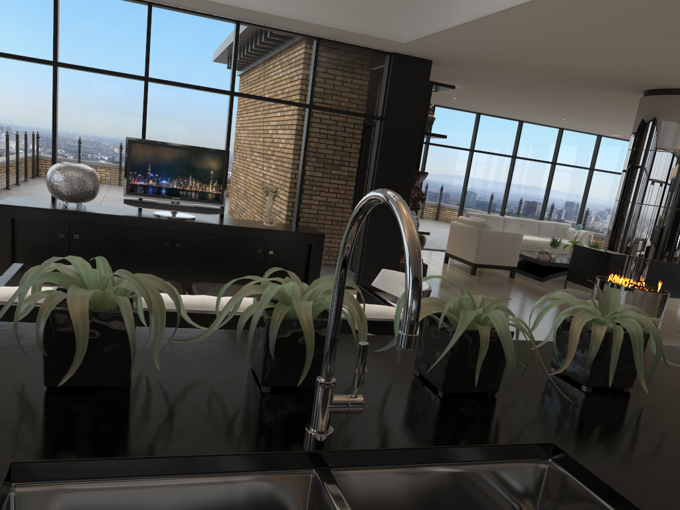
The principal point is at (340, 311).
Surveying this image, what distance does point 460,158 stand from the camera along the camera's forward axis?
1154cm

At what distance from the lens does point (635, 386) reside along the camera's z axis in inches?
58.0

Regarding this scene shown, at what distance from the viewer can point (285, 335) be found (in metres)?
1.11

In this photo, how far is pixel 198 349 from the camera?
130 cm

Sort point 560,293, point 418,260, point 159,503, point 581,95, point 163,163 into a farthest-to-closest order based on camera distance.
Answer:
1. point 581,95
2. point 163,163
3. point 560,293
4. point 159,503
5. point 418,260

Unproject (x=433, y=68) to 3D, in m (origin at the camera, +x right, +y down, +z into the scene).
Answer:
(1.15, -2.97, 7.15)

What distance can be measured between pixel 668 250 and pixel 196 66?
5509mm

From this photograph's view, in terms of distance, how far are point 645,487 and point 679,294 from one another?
30.3 ft

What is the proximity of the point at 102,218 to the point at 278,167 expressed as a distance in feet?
6.68

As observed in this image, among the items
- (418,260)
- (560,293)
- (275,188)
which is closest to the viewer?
(418,260)

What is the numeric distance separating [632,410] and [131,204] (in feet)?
17.6

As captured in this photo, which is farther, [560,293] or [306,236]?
[306,236]

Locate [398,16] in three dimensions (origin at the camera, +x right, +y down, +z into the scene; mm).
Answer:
(582, -2952, 5868)

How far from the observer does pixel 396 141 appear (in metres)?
6.80

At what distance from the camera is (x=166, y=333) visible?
4.52 feet

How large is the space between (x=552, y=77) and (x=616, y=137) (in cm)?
663

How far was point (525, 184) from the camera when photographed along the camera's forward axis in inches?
478

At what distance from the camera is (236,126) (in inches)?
248

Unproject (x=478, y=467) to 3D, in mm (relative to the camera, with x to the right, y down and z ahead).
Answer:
(246, 278, 1040)

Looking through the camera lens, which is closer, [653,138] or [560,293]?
[560,293]

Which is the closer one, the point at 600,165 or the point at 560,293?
the point at 560,293

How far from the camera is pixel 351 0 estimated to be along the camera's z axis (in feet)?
18.7

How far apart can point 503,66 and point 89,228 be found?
183 inches
